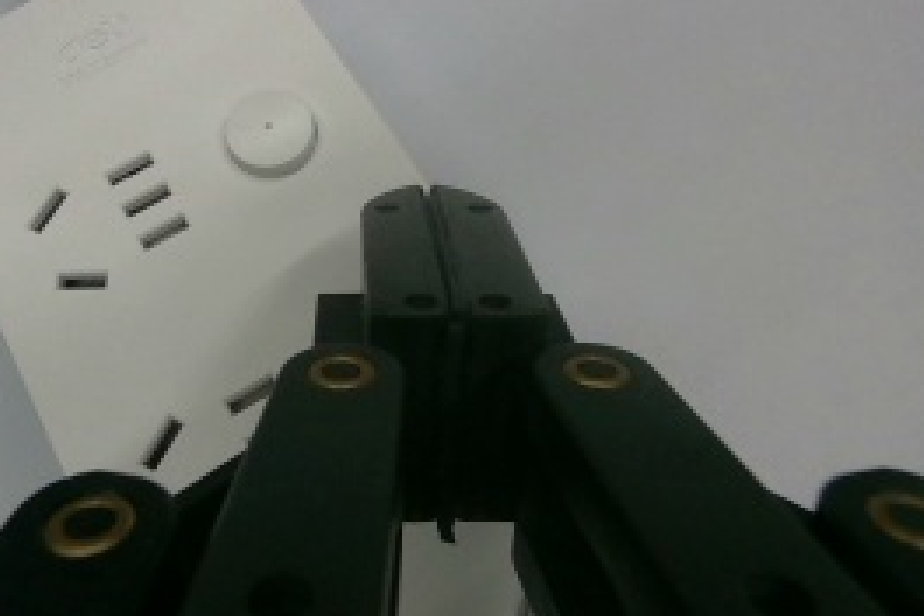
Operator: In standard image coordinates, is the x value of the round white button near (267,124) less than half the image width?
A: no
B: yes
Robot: B
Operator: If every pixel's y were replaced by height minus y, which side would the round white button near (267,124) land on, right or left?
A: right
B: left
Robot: B
